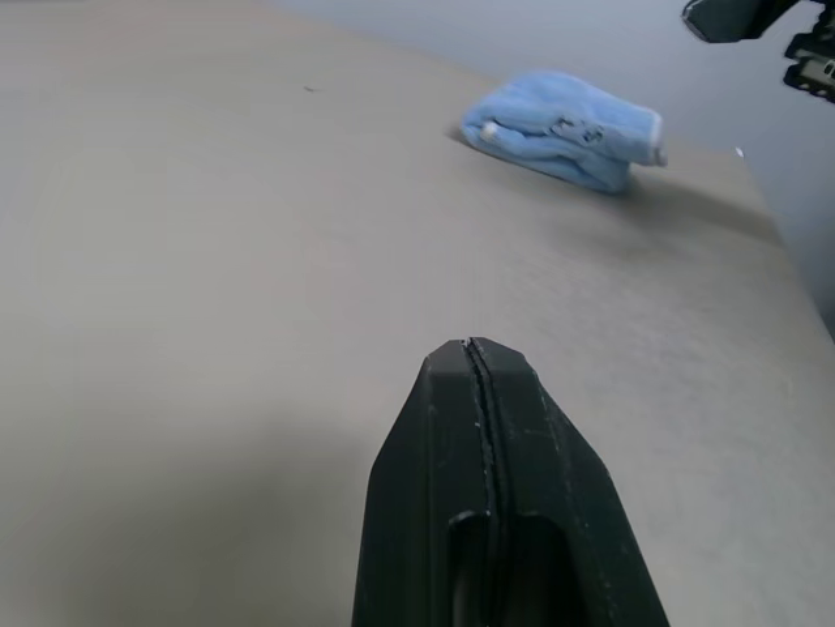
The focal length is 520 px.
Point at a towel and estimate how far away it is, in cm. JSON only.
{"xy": [549, 123], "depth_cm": 42.1}
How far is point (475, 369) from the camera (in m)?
0.079
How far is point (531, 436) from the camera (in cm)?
6.6
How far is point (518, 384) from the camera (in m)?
0.075
